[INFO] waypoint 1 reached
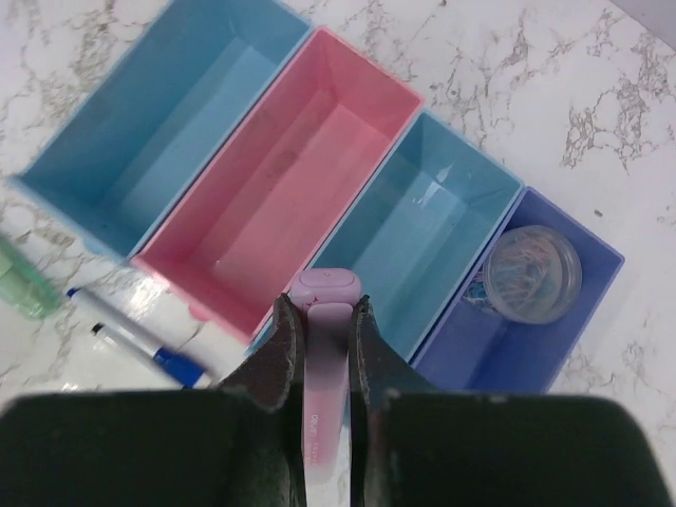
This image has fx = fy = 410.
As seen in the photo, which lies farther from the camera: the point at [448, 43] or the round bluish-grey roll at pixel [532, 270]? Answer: the point at [448, 43]
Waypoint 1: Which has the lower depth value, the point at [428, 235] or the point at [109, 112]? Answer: the point at [109, 112]
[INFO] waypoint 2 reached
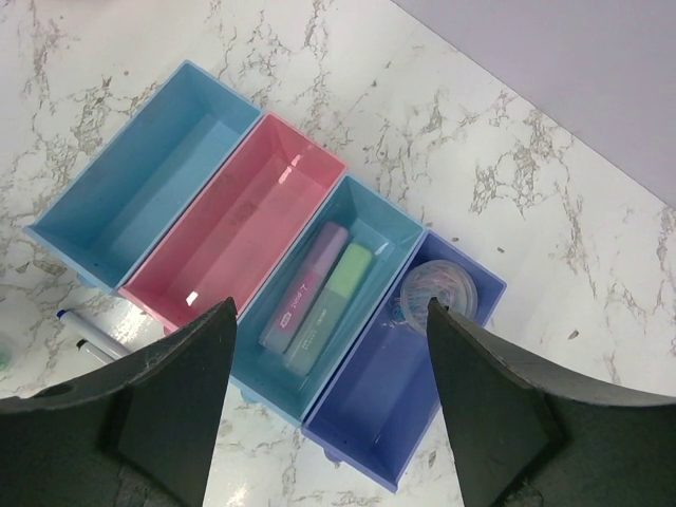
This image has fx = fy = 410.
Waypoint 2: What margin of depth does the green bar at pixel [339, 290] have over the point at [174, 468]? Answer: approximately 249 mm
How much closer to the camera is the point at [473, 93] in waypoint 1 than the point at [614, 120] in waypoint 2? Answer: 68 mm
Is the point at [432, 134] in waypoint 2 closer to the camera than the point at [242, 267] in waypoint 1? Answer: no
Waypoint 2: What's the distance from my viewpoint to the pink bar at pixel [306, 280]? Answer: approximately 341 mm
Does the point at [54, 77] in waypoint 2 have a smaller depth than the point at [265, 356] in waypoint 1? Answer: no
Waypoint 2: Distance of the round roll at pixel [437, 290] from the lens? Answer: approximately 321 mm
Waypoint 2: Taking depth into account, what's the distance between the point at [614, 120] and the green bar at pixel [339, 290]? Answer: approximately 302 mm
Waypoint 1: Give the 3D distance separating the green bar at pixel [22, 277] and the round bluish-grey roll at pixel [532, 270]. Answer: approximately 326 mm
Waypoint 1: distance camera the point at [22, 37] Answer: approximately 288 mm
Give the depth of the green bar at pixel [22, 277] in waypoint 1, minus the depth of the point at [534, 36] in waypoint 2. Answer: -96 mm
